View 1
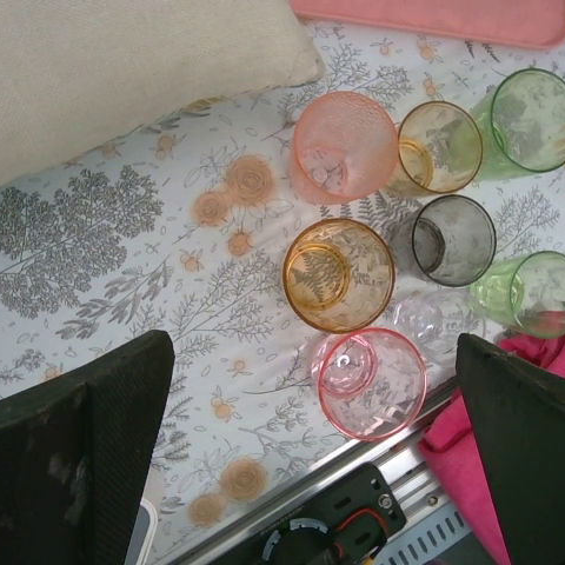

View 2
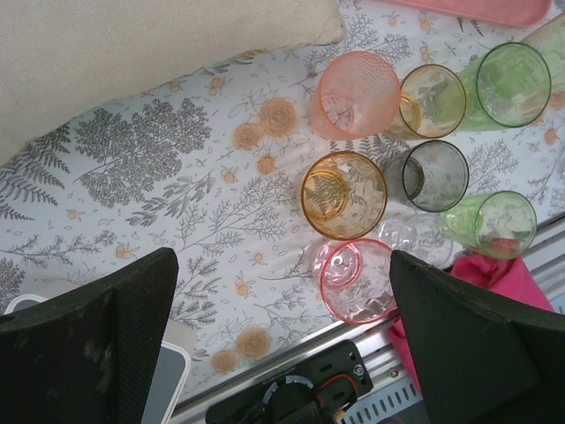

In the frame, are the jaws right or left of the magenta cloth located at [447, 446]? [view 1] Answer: left
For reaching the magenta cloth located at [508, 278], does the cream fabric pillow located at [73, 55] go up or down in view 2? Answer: down
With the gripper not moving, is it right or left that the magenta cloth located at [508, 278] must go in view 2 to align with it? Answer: left
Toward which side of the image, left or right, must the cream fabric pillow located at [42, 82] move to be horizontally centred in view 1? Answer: right
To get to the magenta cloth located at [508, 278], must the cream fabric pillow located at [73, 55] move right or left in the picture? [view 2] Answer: right
